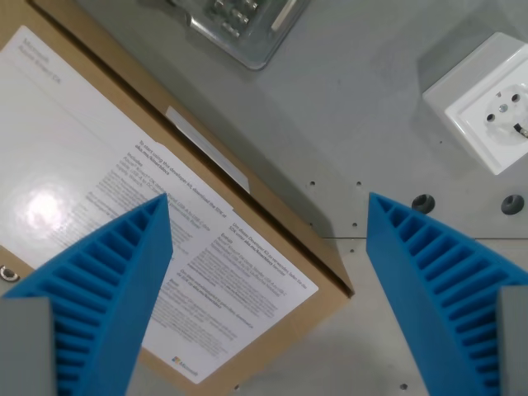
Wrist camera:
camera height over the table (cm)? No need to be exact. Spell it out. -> Thirty-six centimetres.
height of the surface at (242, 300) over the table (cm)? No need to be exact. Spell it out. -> Six centimetres.
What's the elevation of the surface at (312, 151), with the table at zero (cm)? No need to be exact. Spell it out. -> Zero centimetres.
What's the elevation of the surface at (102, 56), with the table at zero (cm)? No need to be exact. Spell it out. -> Five centimetres.
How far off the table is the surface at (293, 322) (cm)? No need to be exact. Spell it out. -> Six centimetres.
